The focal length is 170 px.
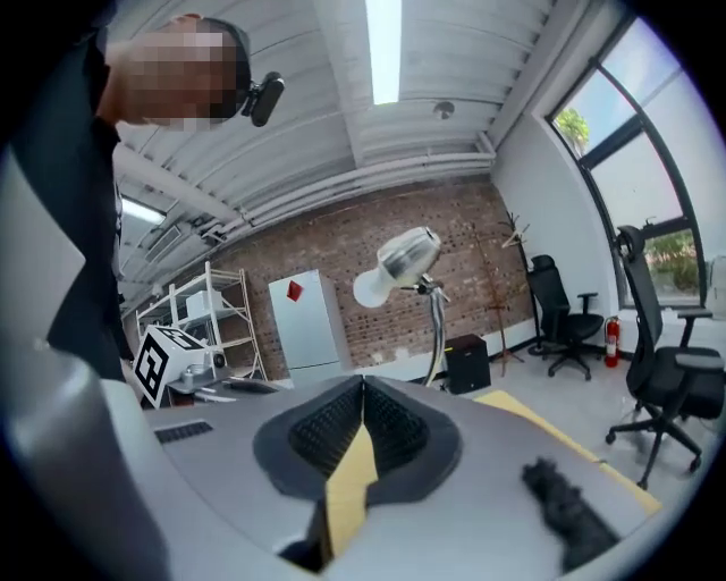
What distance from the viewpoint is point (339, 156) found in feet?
5.753

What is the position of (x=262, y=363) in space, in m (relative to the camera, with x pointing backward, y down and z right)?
(-2.068, 1.002, -1.461)

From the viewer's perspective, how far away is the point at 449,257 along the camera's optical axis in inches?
78.16

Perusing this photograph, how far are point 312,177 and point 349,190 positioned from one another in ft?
1.939

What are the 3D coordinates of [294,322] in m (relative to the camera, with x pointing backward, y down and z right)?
(-1.480, 0.282, -0.667)

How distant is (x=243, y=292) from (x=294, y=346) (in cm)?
134.7

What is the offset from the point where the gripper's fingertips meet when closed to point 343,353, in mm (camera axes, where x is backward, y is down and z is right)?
(-1558, 570, -237)

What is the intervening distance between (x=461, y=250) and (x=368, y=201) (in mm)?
1364

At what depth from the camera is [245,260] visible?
7.306ft

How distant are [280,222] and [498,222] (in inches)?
120.22

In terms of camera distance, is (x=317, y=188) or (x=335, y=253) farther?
(x=335, y=253)

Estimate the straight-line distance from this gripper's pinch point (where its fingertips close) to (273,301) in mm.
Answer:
1651

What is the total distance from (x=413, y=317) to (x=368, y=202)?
5.212 ft

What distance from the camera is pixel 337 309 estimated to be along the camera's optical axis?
1.931m

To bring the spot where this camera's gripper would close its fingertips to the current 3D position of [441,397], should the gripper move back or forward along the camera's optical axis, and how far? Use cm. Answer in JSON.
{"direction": "back", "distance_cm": 2.6}

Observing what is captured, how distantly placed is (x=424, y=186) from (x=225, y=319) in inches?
138.61

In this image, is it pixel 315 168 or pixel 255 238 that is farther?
pixel 255 238

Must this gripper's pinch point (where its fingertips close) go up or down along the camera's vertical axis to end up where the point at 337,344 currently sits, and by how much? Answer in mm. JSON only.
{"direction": "down", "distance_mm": 434}

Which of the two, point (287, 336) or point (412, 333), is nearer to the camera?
point (287, 336)

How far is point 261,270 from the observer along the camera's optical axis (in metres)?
2.190

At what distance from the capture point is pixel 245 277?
7.250ft

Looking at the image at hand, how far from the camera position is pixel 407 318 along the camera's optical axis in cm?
199.7

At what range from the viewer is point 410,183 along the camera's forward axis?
6.825ft

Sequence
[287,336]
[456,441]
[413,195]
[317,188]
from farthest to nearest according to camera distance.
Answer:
[413,195]
[317,188]
[287,336]
[456,441]

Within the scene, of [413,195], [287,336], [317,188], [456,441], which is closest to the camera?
[456,441]

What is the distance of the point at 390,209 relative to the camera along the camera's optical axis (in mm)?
2078

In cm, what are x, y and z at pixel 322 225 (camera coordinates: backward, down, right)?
(-214.4, -88.8, -59.1)
